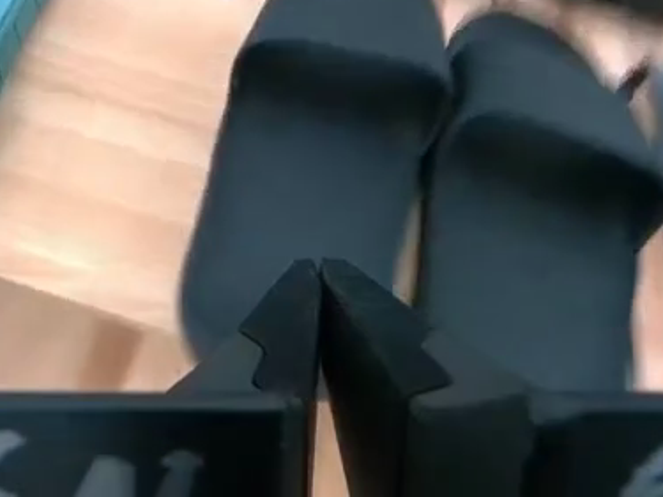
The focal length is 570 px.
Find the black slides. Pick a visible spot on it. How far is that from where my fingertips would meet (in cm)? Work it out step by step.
Where the fingertips would meet: pixel (322, 284), depth ~ 11.0 cm
Black slides: pixel (409, 197), depth ~ 23.7 cm
Forward = object depth - fingertip depth = 23.7 - 11.0 = 12.7 cm
Right of the fingertips ~ 4.8 cm
Down from the fingertips ~ -1.4 cm
Total distance = sqrt(forward**2 + right**2 + down**2) = sqrt(12.7**2 + 4.8**2 + (-1.4)**2) = 13.6 cm
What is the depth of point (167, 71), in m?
0.293
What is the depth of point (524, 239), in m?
0.231
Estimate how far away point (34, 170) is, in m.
0.255
